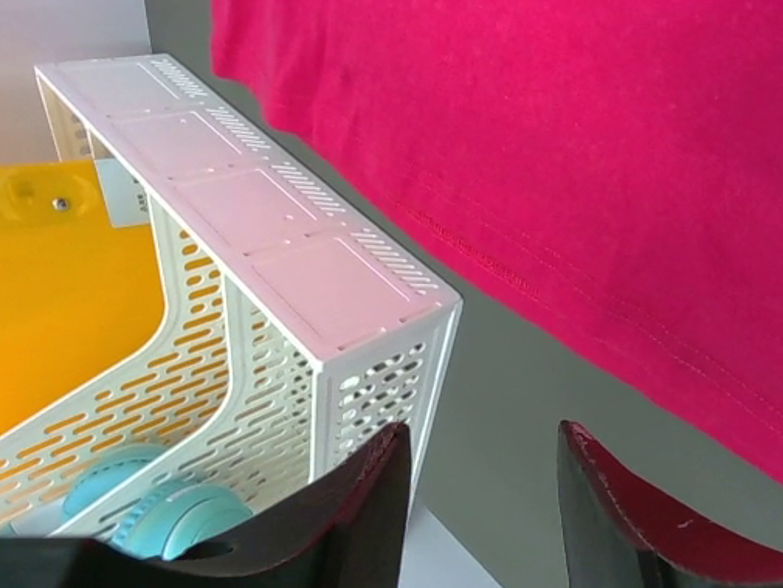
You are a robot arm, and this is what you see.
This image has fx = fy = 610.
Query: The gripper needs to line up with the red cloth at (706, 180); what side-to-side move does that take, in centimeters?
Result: Right 7.4 centimeters
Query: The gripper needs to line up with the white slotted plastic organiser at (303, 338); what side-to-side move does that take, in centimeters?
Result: Left 8.0 centimeters
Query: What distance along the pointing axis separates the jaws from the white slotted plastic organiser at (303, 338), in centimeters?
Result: 10.0 centimeters
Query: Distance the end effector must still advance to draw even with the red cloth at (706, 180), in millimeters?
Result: 93 millimeters
